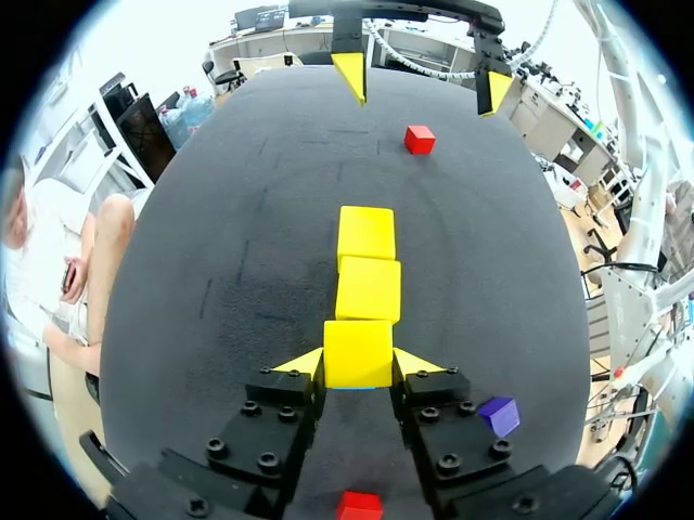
1. If I drag the yellow cube at 358,347 straight away from the purple cube at 500,411, which way does it move in the image, right or left?
Left
2. Turn the image upside down: which of the red cube at 420,140 or the purple cube at 500,411 would now appear higher?
The purple cube
3. If the yellow cube at 358,347 stays put and the purple cube at 500,411 is nudged sideways toward it, is the purple cube at 500,411 nudged right or left?
Left
4. If you cropped rows off the top of the photo one at a time, which of the red cube at 420,140 or the purple cube at 500,411 would disappear first?
The red cube
5. Would a stick that only spans the distance from the camera to the red cube at 420,140 be long enough to touch the purple cube at 500,411 from the camera?
Yes
6. If both were identical tools, which would look smaller to this wrist camera, the red cube at 420,140 or the purple cube at 500,411?
The red cube
